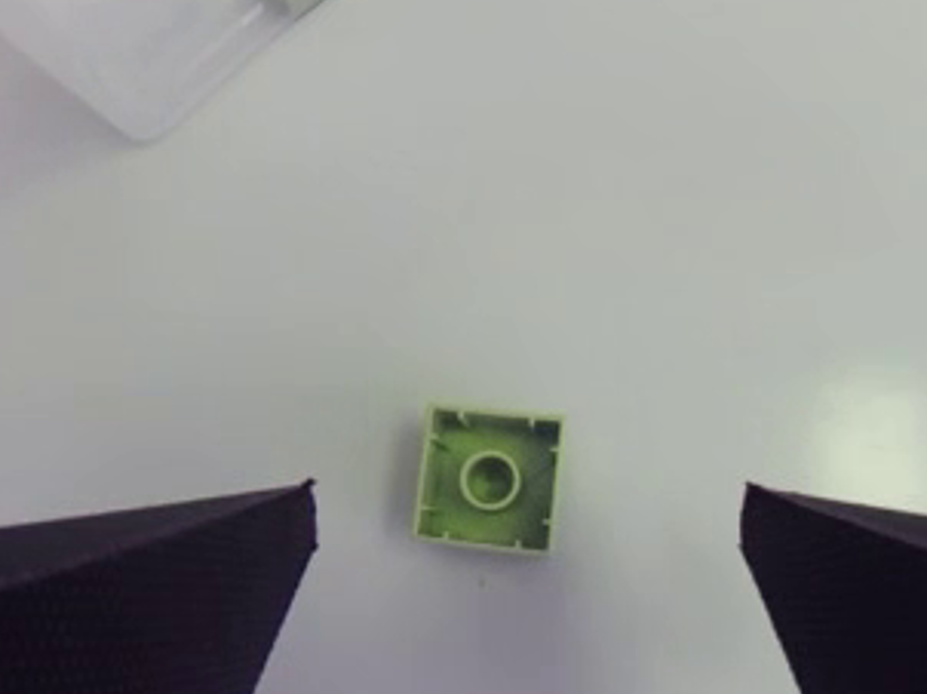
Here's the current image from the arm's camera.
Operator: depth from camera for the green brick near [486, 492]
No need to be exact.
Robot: 6in
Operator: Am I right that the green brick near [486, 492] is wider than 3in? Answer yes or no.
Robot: no
